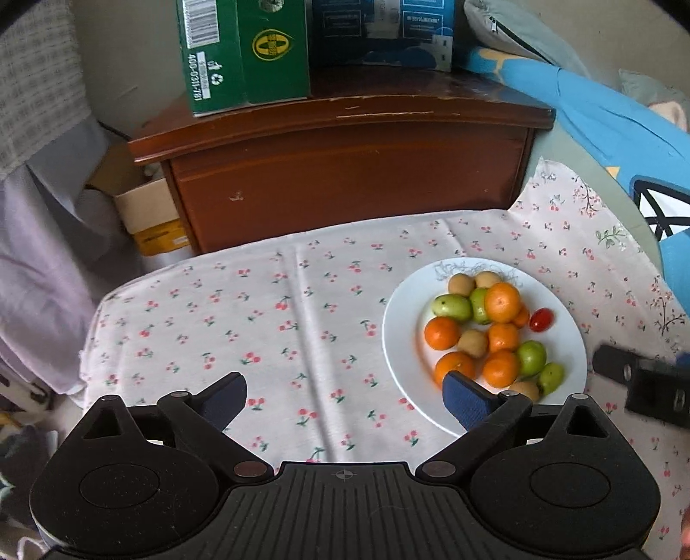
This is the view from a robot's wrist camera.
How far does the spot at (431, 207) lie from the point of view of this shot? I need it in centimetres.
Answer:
40.1
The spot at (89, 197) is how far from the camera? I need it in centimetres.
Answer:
35.7
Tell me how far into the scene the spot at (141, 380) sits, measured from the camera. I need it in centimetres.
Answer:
25.8
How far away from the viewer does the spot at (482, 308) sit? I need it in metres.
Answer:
0.273
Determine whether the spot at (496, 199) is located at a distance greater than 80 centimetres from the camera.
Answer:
no
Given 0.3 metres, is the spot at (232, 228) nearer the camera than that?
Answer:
no
